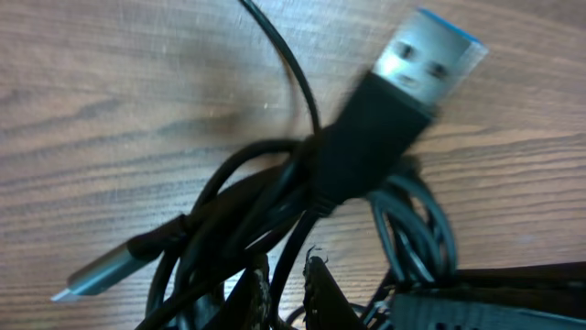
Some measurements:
Prompt: depth of pixel (175, 190)
Response: Approximately 18.8 centimeters.

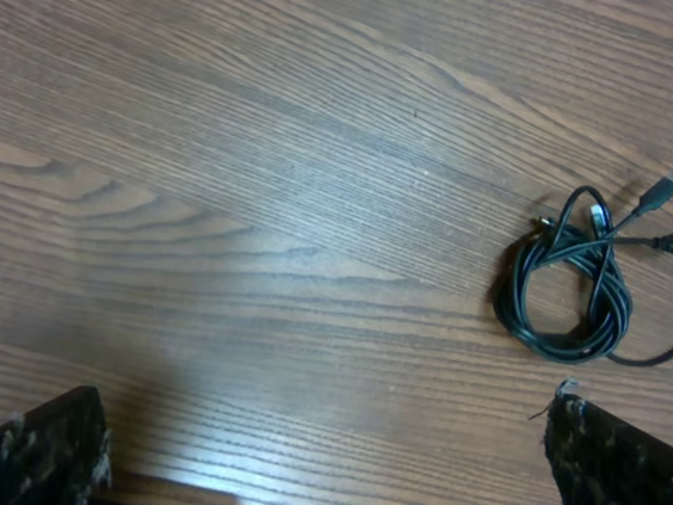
Prompt: depth of pixel (470, 243)
Response: Approximately 35.1 centimeters.

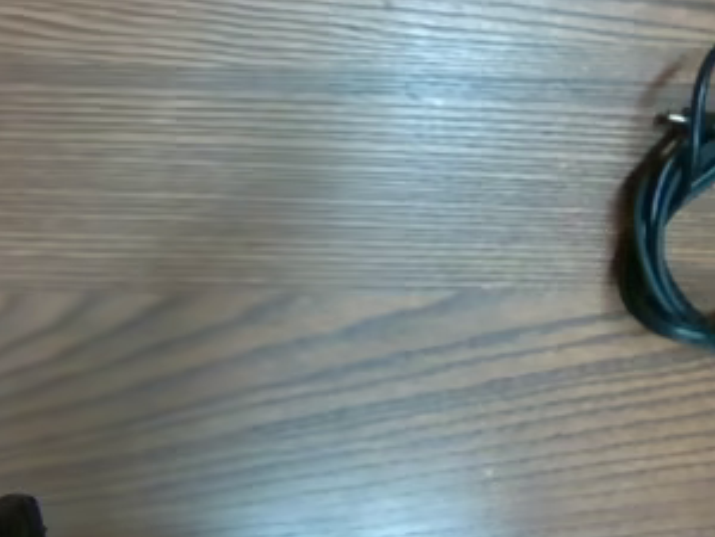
Prompt: depth of pixel (103, 182)
Response: Approximately 31.8 centimeters.

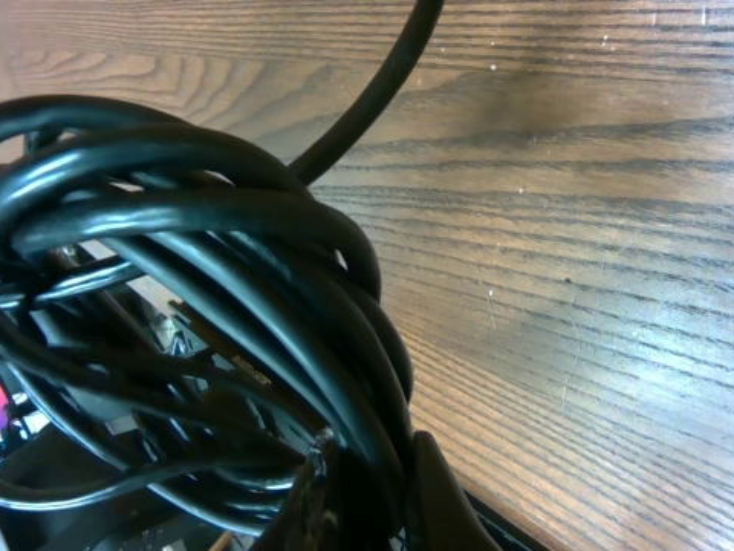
Prompt: depth of pixel (571, 294)
Response: Approximately 16.8 centimeters.

